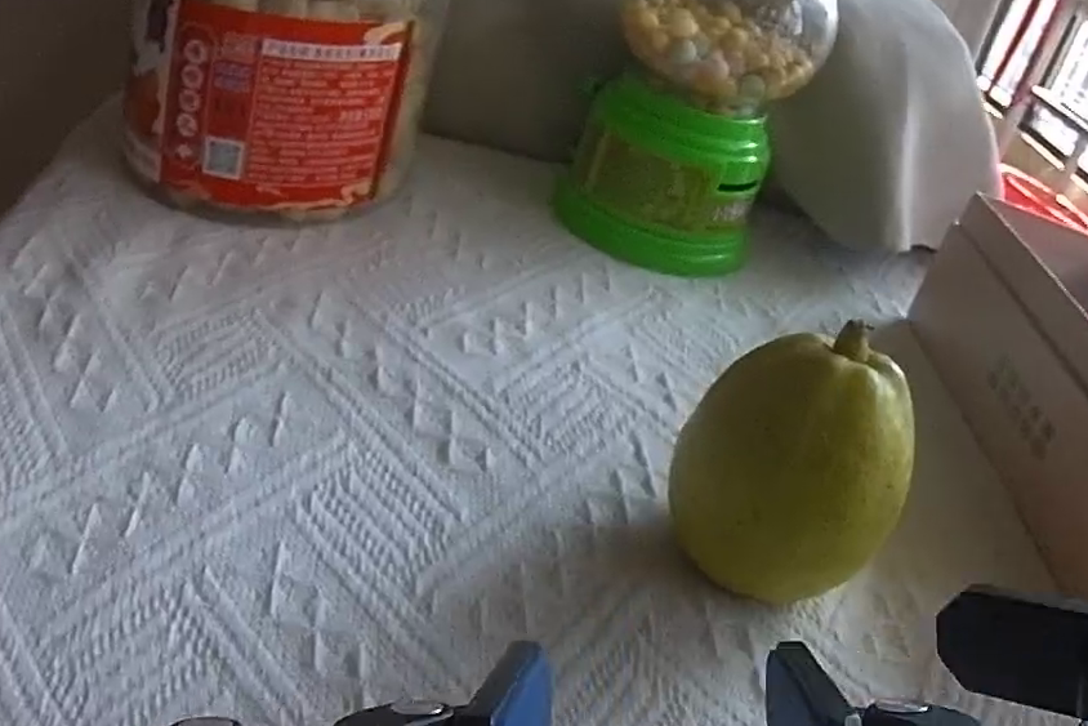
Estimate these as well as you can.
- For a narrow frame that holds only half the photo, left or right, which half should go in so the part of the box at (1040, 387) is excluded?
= left
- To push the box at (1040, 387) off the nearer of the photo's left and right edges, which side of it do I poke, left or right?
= left
